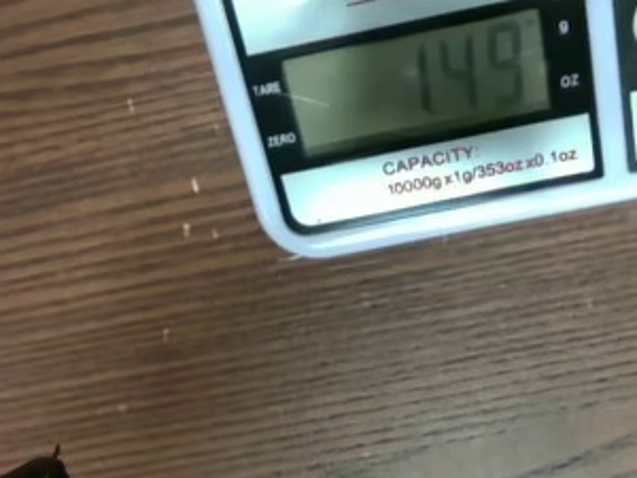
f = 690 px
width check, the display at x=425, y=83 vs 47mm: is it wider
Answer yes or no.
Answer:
No
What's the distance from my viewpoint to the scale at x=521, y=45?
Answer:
13.6cm
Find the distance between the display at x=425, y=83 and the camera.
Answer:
13.9cm
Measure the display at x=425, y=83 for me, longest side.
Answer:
5.2cm
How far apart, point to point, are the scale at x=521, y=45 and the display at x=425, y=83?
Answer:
2.0cm
